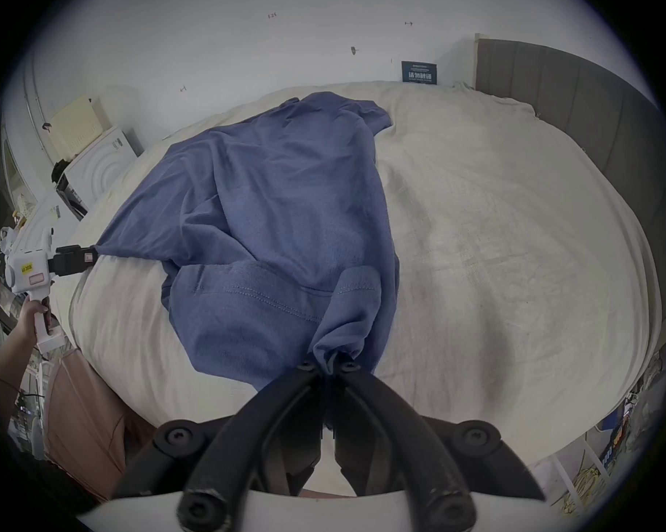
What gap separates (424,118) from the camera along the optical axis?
0.29 meters

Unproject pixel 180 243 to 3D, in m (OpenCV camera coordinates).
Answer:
(-0.166, -0.024, 0.185)

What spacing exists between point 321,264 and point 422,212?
10.4 centimetres

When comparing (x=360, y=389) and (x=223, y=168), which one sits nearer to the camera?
(x=360, y=389)

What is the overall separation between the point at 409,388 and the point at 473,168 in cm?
25.5

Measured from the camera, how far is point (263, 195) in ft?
0.66

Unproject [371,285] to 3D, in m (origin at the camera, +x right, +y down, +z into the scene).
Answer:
(0.024, 0.012, 0.126)

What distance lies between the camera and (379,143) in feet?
0.79

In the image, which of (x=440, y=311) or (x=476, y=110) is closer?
(x=440, y=311)

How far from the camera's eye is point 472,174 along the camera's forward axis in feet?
0.64

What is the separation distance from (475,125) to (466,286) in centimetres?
35.2

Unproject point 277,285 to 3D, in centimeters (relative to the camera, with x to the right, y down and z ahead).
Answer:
(-3.8, 1.4, 13.9)

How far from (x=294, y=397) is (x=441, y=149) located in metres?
0.31

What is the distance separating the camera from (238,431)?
0.04 metres

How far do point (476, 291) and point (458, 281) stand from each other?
0.053 feet

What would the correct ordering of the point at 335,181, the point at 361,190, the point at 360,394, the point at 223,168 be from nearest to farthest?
the point at 360,394, the point at 361,190, the point at 335,181, the point at 223,168

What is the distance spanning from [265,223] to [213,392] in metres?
0.14

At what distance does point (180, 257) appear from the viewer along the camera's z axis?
0.580 feet

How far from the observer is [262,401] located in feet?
0.20

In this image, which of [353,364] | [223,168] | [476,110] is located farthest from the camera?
[476,110]

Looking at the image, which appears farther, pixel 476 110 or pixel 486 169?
pixel 476 110

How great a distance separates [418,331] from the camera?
0.12 m

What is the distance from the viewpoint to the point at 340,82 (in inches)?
28.80
